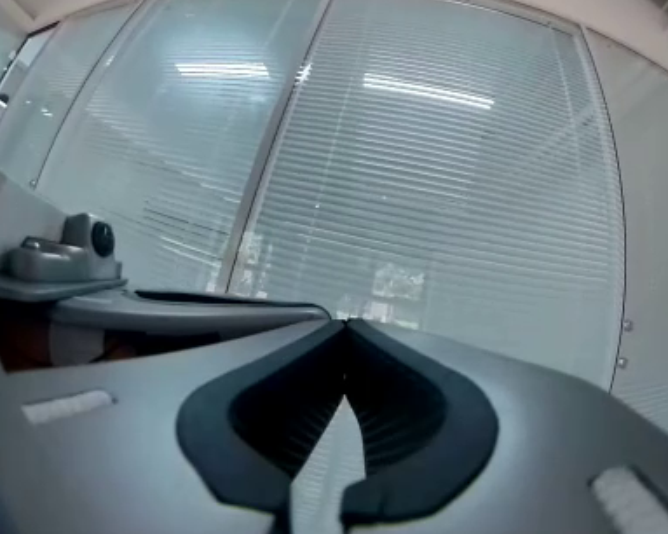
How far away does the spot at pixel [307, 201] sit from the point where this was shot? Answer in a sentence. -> From the lens, the spot at pixel [307, 201] is about 0.738 metres away.
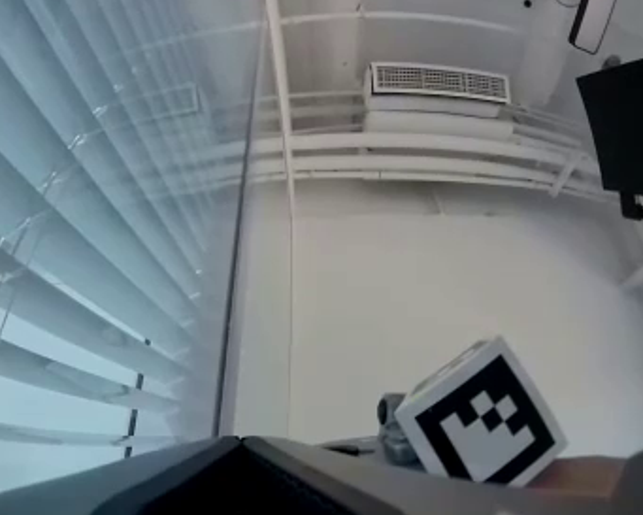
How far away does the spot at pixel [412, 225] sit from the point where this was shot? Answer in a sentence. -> From the lens, the spot at pixel [412, 225] is about 2.238 metres away.
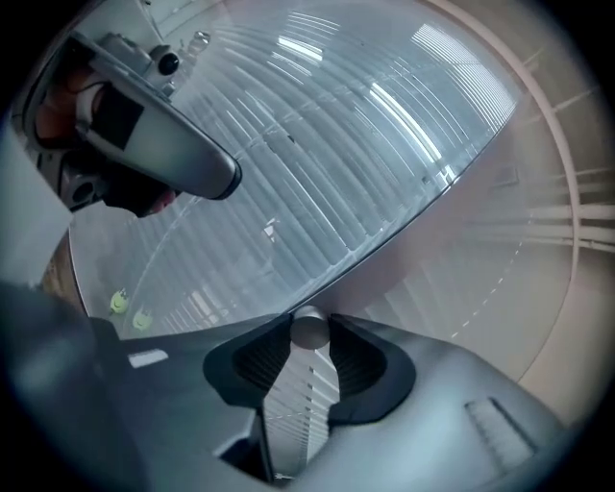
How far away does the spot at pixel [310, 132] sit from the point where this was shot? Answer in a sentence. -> From the lens, the spot at pixel [310, 132] is about 0.126 metres away.
